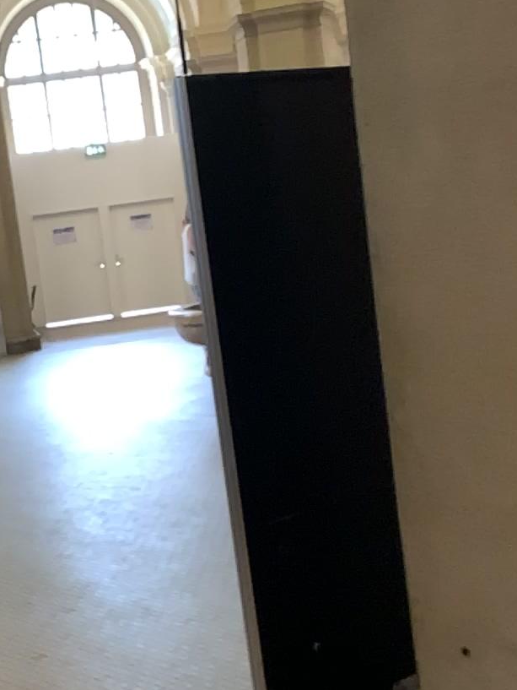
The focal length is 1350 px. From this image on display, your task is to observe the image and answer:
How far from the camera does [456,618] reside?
9.45ft

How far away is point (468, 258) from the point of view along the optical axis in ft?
8.89

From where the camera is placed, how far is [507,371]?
268cm

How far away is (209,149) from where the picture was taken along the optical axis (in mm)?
3381

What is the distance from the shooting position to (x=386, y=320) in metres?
2.85

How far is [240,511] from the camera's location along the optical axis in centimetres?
340

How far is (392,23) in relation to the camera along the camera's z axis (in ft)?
9.03

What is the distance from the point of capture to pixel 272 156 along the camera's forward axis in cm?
345
